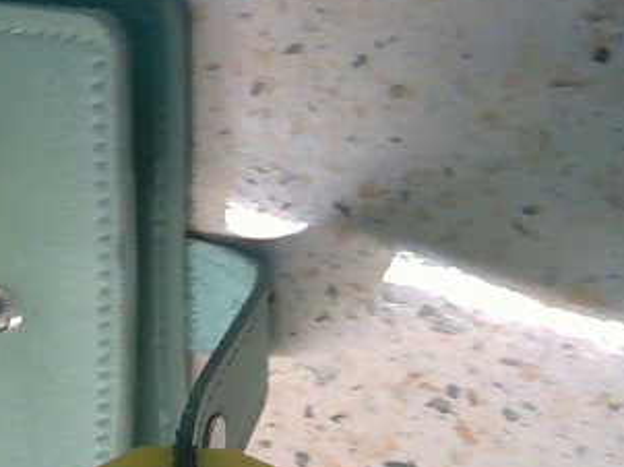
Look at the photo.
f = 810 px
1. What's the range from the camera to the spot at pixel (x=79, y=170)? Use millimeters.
116 millimeters
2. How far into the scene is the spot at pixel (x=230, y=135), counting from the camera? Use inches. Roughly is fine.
5 inches
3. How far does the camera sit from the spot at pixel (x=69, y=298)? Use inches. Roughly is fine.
5 inches
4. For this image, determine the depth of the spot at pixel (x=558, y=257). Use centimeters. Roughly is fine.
12 centimeters
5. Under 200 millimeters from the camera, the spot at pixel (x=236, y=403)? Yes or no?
Yes
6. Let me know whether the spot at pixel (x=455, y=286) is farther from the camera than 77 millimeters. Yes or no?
Yes
